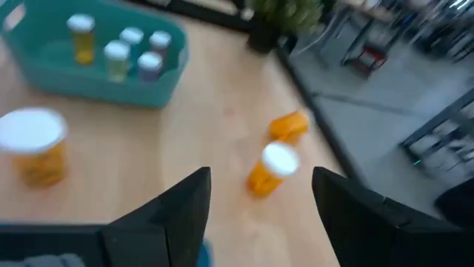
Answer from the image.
### If the white cap at <33, 128> were pushed directly away from the orange bottle at <277, 165>, would it move to the left or right in the image?
left

### If image x increased to the left instead, would the x of the orange bottle at <277, 165> minus the x of the white cap at <33, 128> be positive or negative?
negative

